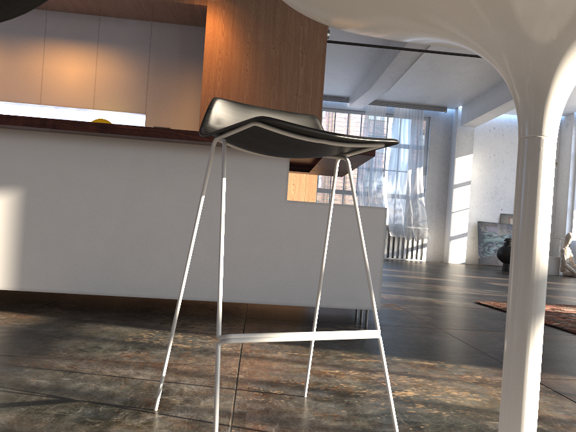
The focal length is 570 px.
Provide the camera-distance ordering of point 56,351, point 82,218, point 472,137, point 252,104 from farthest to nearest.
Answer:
point 472,137
point 252,104
point 82,218
point 56,351

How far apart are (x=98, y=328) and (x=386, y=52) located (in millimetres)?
8616

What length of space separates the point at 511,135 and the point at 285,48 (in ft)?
37.3

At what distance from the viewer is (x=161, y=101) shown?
562 cm

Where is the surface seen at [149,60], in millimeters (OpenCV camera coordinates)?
(-1335, -1497, 5626)

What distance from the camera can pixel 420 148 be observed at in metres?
14.4

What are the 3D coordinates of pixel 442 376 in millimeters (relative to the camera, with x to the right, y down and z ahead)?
(570, 591, 2047)

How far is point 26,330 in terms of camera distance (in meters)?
2.45

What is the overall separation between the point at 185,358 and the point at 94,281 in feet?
3.40

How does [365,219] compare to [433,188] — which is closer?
[365,219]

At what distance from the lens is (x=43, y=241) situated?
2924mm

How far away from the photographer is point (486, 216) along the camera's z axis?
14703 mm

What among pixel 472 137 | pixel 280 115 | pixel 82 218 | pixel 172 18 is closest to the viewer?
pixel 280 115

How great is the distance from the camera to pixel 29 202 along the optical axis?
2.93 m

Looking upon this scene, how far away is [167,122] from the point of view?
562 cm

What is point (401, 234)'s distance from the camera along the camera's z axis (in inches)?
532

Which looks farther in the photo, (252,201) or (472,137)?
(472,137)

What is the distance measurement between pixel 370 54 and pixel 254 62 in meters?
6.21

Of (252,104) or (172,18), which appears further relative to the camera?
(172,18)

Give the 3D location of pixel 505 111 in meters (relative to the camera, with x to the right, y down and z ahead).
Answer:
(4.75, -2.29, 12.28)

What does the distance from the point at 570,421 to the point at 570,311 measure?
305 centimetres

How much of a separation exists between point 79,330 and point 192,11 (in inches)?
143

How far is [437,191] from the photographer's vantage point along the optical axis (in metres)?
14.6
